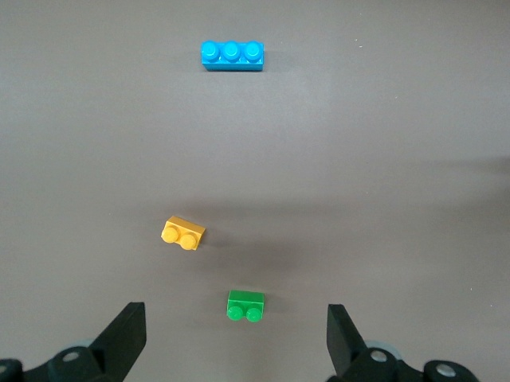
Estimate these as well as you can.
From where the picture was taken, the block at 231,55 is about 0.456 metres away.
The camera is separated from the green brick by 0.532 metres.
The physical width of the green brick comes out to 0.062 metres.
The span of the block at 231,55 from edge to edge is 0.045 metres.
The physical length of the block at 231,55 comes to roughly 0.091 metres.
